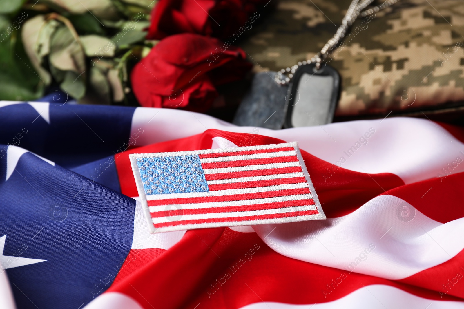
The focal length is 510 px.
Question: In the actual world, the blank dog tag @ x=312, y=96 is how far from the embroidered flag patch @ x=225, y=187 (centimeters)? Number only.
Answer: 10.2

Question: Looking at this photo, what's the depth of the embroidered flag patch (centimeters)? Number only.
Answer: 21.4

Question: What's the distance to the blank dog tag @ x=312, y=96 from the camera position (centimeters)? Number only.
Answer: 29.0

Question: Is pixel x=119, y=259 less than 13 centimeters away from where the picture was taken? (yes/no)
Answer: No

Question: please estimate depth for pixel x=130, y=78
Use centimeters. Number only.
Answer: 29.5

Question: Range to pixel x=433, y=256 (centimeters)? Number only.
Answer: 21.4

